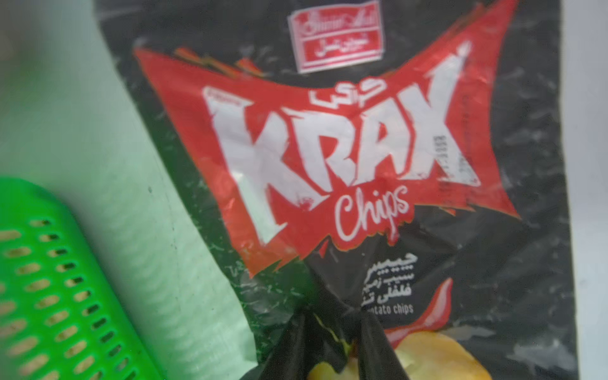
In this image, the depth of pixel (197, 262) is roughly 0.111 meters.
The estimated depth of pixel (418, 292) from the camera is 0.098 meters.
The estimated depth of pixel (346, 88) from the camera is 0.082 meters.
